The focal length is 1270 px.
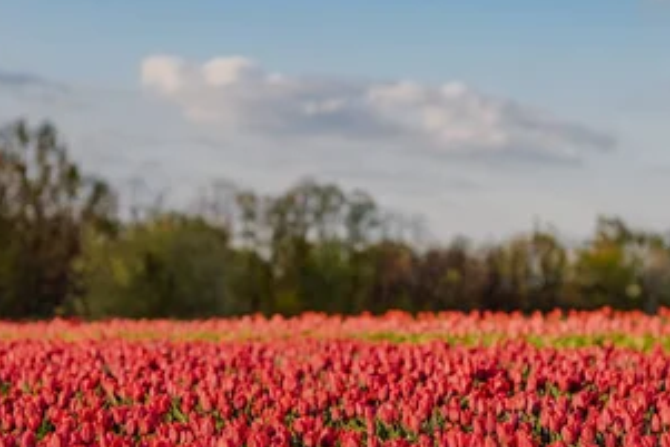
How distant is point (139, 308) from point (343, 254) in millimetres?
19102

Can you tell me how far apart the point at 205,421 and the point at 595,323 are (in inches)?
452

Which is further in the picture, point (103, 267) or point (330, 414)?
point (103, 267)

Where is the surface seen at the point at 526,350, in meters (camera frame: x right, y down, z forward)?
(1.89, 1.26, 12.53)

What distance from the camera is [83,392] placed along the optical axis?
10013mm

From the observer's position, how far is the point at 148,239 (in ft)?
137

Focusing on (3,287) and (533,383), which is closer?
(533,383)

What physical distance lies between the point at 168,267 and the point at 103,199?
1539cm

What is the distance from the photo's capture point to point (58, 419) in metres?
7.77

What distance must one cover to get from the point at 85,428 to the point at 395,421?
85.4 inches

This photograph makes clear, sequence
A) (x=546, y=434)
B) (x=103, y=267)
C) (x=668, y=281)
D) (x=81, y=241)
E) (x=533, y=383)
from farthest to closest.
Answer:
(x=668, y=281) → (x=81, y=241) → (x=103, y=267) → (x=533, y=383) → (x=546, y=434)

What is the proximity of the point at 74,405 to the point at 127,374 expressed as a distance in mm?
1500

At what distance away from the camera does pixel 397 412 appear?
27.3 ft

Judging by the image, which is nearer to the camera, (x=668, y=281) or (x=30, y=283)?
(x=30, y=283)

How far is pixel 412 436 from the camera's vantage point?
7669mm

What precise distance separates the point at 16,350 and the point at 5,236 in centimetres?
3851

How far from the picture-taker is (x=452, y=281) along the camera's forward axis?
55.9 meters

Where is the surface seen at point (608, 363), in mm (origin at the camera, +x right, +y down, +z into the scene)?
(2413, 1238, 11166)

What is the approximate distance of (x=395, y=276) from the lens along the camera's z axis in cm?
5651

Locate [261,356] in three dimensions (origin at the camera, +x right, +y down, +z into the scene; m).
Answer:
(-0.72, 1.32, 12.43)

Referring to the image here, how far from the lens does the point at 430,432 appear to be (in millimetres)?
7894

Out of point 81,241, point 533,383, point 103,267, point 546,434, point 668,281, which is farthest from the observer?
point 668,281

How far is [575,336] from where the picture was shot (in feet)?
55.7
